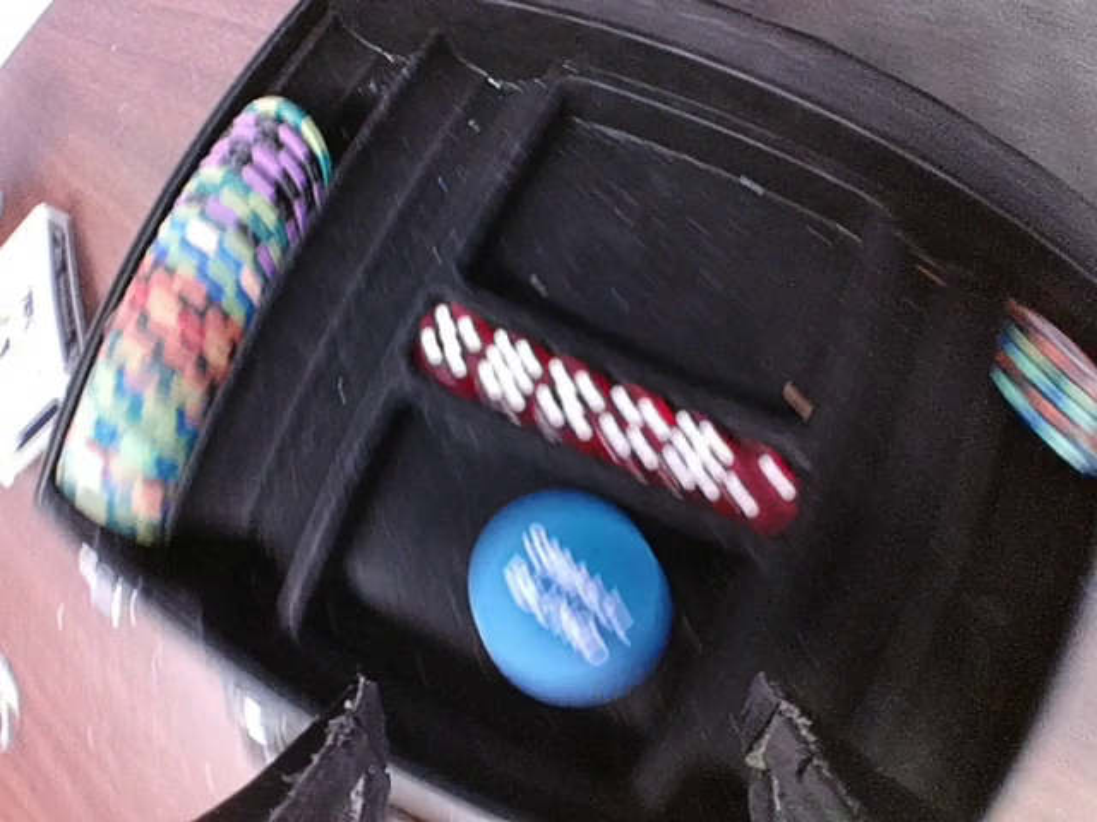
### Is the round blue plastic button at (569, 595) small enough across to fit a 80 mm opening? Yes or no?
Yes.

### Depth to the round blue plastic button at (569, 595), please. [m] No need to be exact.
0.14 m.

